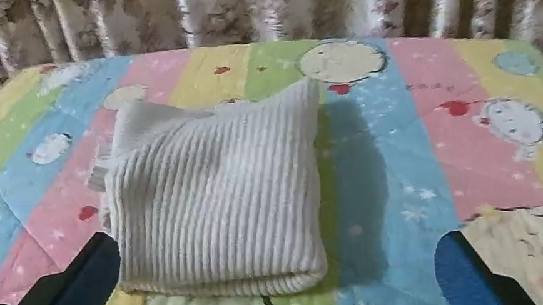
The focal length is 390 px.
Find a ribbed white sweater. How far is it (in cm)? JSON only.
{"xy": [211, 195], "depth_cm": 29.2}
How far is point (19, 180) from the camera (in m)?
0.43
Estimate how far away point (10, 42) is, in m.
0.85
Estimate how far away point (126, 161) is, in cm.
29.5
